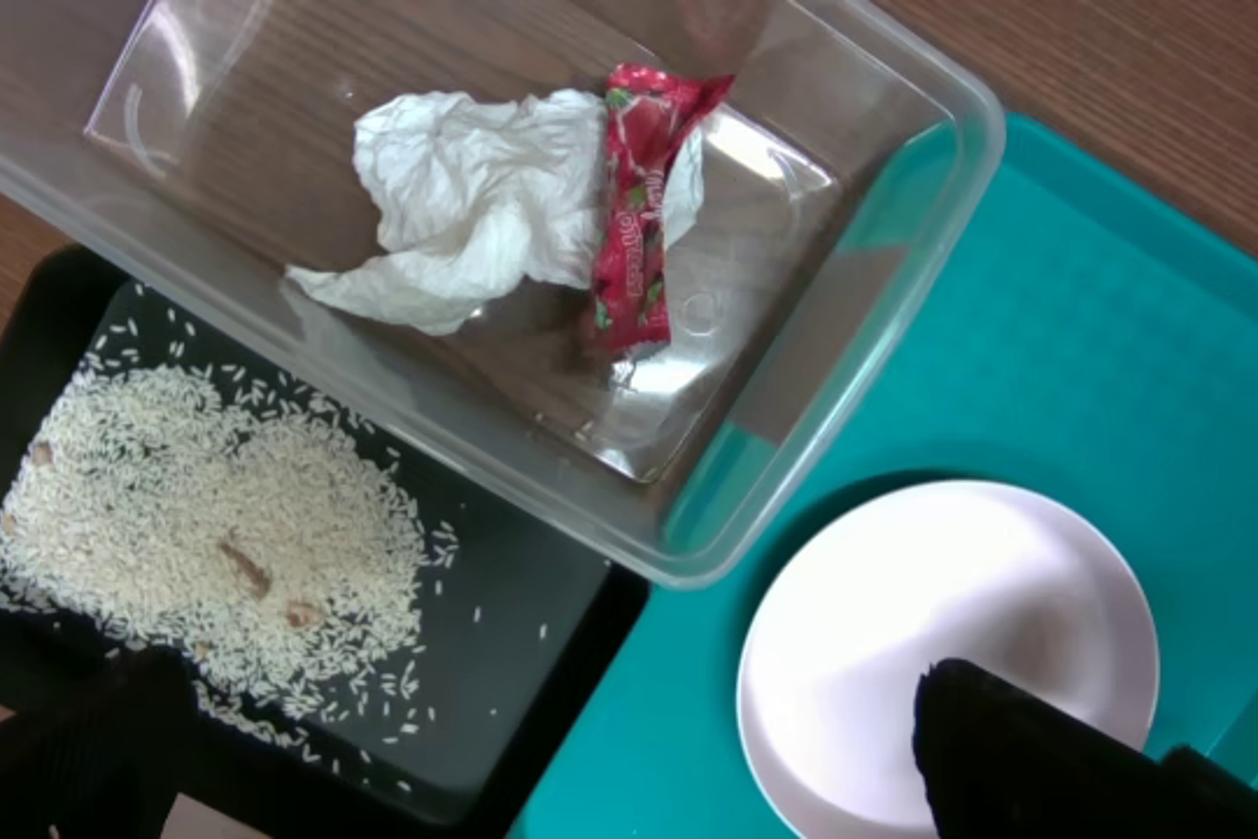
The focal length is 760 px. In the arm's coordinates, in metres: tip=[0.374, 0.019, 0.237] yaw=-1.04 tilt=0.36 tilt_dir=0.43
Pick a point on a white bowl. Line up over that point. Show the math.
White bowl: pixel (963, 569)
Spot straight below the gripper: (538, 476)
Offset right in the picture ≈ 0.193 m
Offset up in the picture ≈ -0.056 m
Picture right, in the arm's axes = (cos(yaw), sin(yaw)) = (cos(-1.04), sin(-1.04)) = (0.506, -0.862)
Picture up, in the arm's axes = (-sin(yaw), cos(yaw)) = (0.862, 0.506)
Move = offset right · picture right + offset up · picture up = 0.193 · (0.506, -0.862) + (-0.056) · (0.862, 0.506) = (0.049, -0.195) m
Target = tip + move = (0.374, 0.019) + (0.049, -0.195) = (0.423, -0.176) m
Distance to move = √(0.049² + (-0.195)²) = 0.201 m
Lined up already (within 0.02 m)? 0.201 ≥ 0.02, so no
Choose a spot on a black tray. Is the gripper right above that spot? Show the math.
Black tray: pixel (539, 581)
Spot straight below the gripper: (538, 476)
Offset right in the picture ≈ 0.002 m
Offset up in the picture ≈ -0.062 m
Picture right, in the arm's axes = (cos(yaw), sin(yaw)) = (cos(-1.04), sin(-1.04)) = (0.506, -0.862)
Picture up, in the arm's axes = (-sin(yaw), cos(yaw)) = (0.862, 0.506)
Move = offset right · picture right + offset up · picture up = 0.002 · (0.506, -0.862) + (-0.062) · (0.862, 0.506) = (-0.052, -0.033) m
Target = tip + move = (0.374, 0.019) + (-0.052, -0.033) = (0.322, -0.014) m
Distance to move = √((-0.052)² + (-0.033)²) = 0.062 m
Lined up (within 0.02 m)? 0.062 ≥ 0.02, so no
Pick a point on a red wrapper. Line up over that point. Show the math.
Red wrapper: pixel (658, 101)
Spot straight below the gripper: (538, 476)
Offset right in the picture ≈ 0.046 m
Offset up in the picture ≈ 0.140 m
Picture right, in the arm's axes = (cos(yaw), sin(yaw)) = (cos(-1.04), sin(-1.04)) = (0.506, -0.862)
Picture up, in the arm's axes = (-sin(yaw), cos(yaw)) = (0.862, 0.506)
Move = offset right · picture right + offset up · picture up = 0.046 · (0.506, -0.862) + 0.140 · (0.862, 0.506) = (0.144, 0.031) m
Target = tip + move = (0.374, 0.019) + (0.144, 0.031) = (0.518, 0.050) m
Distance to move = √(0.144² + 0.031²) = 0.147 m
Lined up already (within 0.02 m)? 0.147 ≥ 0.02, so no
